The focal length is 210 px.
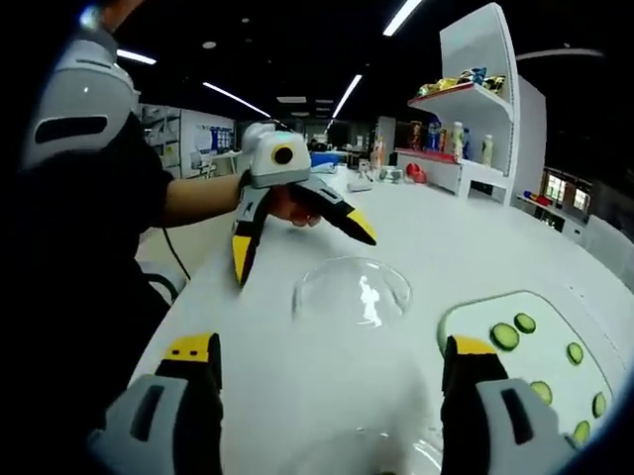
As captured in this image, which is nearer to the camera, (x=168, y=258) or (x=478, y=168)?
(x=478, y=168)

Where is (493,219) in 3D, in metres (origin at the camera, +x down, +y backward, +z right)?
(-0.061, -0.499, 0.512)

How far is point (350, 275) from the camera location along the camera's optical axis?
0.229m

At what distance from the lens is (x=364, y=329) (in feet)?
0.524

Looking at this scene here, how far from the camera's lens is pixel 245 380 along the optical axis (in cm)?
10.8

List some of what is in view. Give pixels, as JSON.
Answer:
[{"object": "cutting board", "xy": [539, 356]}, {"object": "petri dish", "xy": [396, 456]}]

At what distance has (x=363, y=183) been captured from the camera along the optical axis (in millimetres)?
637

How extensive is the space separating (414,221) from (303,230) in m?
0.232

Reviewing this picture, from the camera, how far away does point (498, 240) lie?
34.1cm

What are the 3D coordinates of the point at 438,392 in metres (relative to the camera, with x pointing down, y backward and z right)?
(0.105, -0.099, 0.074)

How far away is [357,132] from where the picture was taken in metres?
5.902

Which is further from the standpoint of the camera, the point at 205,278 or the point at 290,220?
the point at 290,220

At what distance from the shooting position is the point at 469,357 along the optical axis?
0.067 m

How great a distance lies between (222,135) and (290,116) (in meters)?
2.455

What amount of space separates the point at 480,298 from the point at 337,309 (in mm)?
165

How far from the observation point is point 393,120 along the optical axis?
5250 millimetres

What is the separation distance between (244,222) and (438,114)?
4.802 feet

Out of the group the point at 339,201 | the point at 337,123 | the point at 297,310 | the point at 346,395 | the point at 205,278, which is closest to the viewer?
the point at 346,395
